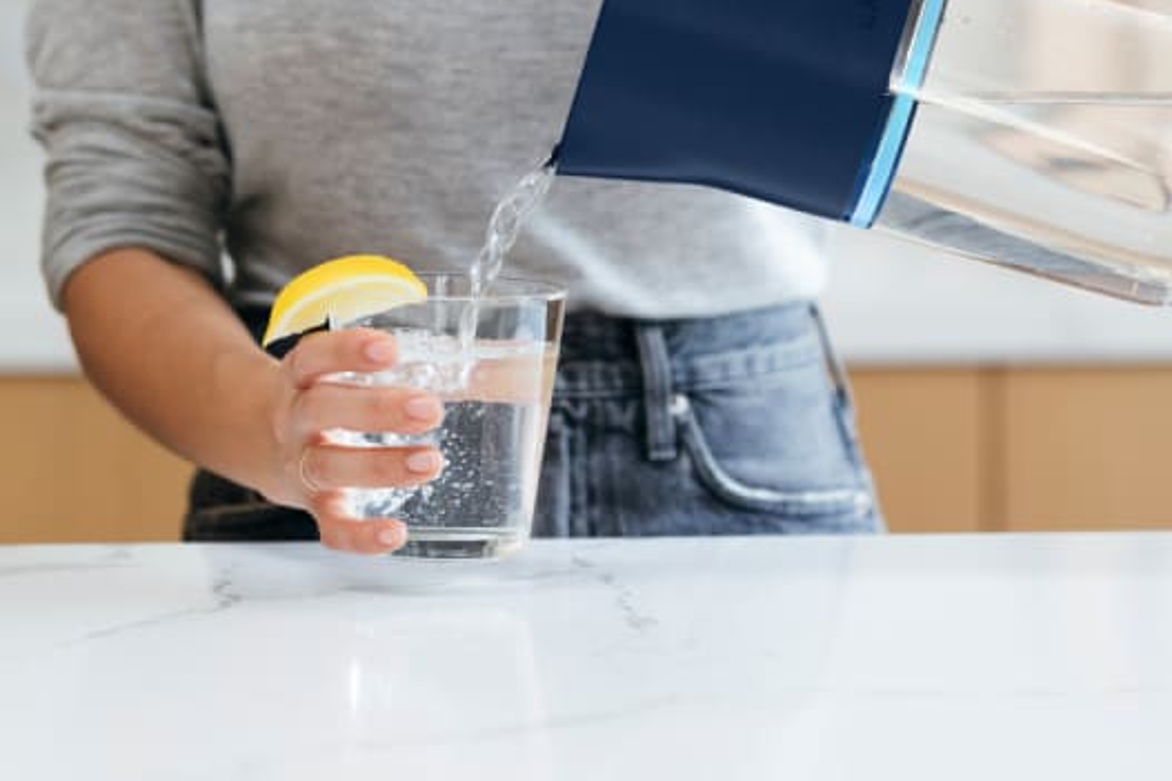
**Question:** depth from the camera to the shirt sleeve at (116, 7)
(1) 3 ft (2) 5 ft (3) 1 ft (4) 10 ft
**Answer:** 2

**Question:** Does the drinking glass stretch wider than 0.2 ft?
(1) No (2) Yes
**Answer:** 2

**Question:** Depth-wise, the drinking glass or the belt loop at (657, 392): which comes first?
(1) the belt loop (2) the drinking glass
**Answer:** 2

